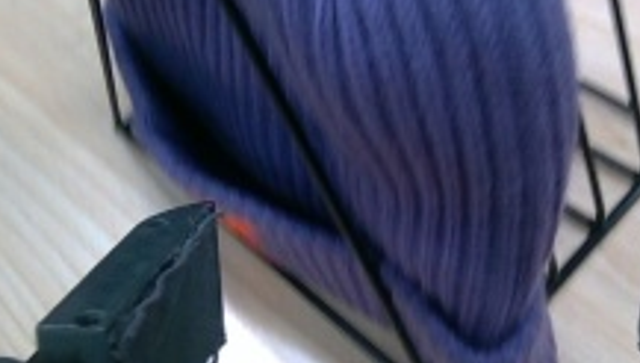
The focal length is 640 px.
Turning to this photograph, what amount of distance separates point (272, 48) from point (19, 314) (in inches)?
6.47

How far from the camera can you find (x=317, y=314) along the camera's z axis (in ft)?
0.75

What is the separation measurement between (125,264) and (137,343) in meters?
0.01

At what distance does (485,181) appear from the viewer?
124mm

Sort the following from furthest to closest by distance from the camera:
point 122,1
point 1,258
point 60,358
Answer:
point 1,258
point 122,1
point 60,358

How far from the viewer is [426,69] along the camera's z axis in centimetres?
11.5

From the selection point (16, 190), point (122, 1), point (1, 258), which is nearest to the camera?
point (122, 1)

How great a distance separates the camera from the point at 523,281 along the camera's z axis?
0.456 ft

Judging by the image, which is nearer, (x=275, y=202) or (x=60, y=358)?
(x=60, y=358)

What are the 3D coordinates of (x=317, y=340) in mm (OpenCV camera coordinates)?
(-1, 55, 222)

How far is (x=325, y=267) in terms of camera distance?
0.19 m

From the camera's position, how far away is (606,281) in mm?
220

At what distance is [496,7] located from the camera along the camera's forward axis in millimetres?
109

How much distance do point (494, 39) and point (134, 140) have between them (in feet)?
0.71

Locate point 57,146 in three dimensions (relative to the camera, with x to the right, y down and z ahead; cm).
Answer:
(-11.6, -1.6, 29.8)

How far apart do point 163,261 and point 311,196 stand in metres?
0.11

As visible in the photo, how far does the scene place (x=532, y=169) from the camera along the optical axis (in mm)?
122

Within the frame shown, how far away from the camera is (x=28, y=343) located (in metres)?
0.24

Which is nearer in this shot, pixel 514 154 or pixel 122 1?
pixel 514 154

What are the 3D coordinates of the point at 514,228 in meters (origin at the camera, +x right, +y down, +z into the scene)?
(0.041, 0.010, 0.130)

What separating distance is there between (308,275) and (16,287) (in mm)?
121

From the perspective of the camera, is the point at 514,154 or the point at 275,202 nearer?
the point at 514,154

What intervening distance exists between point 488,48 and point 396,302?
3.16 inches
